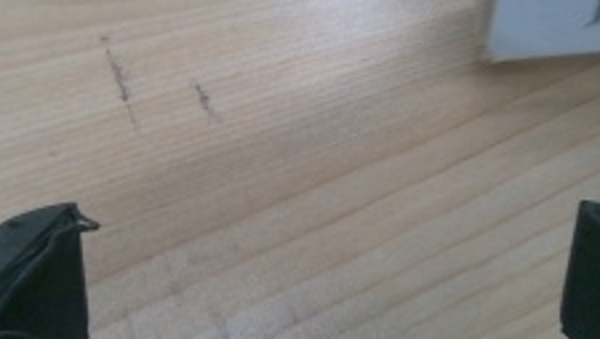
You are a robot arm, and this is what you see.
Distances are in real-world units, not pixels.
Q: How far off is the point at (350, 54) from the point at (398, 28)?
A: Roughly 2.1 centimeters in a straight line.
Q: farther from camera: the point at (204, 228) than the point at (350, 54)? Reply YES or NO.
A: NO.
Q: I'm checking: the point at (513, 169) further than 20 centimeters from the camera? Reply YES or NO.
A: NO.
